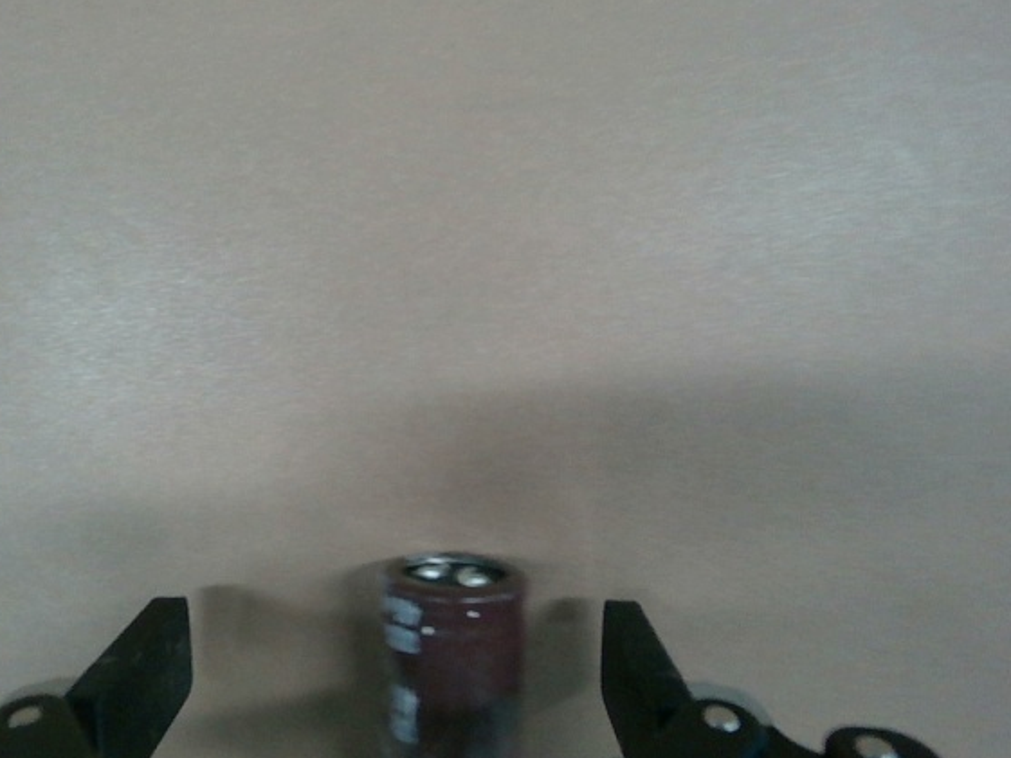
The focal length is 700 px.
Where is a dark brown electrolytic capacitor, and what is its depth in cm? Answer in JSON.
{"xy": [453, 605], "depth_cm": 12.8}
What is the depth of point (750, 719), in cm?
10.4
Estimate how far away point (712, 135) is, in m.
0.154
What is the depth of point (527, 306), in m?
0.155
